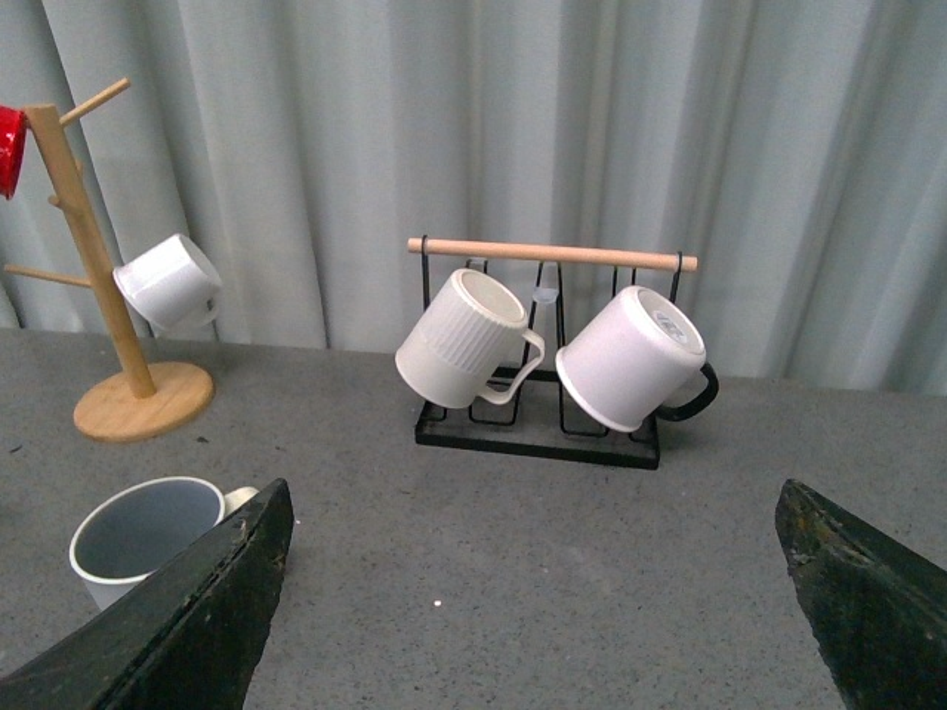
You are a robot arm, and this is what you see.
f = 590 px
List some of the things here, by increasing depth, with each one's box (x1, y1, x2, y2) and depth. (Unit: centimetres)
- white mug: [70, 476, 259, 609]; 37.1 cm
- red mug: [0, 105, 27, 200]; 43.7 cm
- white mug: [555, 285, 719, 432]; 44.5 cm
- white mug: [395, 269, 545, 408]; 48.6 cm
- white mug: [112, 234, 222, 331]; 54.0 cm
- black dish rack: [414, 237, 685, 470]; 58.8 cm
- wooden mug tree: [4, 78, 213, 442]; 60.5 cm

